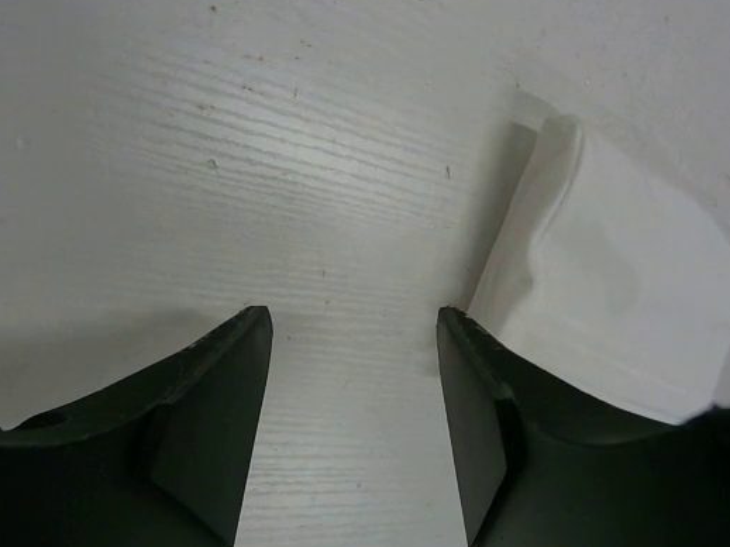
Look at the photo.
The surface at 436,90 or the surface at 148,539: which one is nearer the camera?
The surface at 148,539.
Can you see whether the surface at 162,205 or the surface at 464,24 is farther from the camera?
The surface at 464,24.
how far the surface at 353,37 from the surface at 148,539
16.2 cm.
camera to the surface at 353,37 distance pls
18.4 cm.
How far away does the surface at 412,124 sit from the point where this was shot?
20.0 cm.
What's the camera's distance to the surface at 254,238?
17.6 cm.
